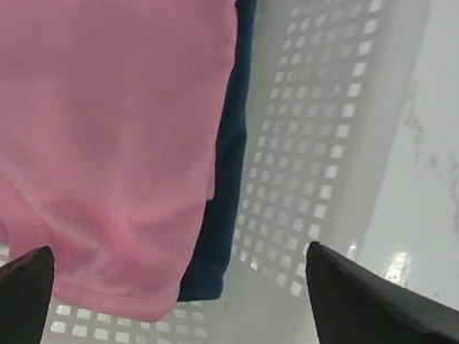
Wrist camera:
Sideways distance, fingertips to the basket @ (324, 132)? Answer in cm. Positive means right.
+7.4
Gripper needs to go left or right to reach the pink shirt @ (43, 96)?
left
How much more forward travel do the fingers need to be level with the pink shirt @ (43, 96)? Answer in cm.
10.8
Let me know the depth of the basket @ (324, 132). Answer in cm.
22.6
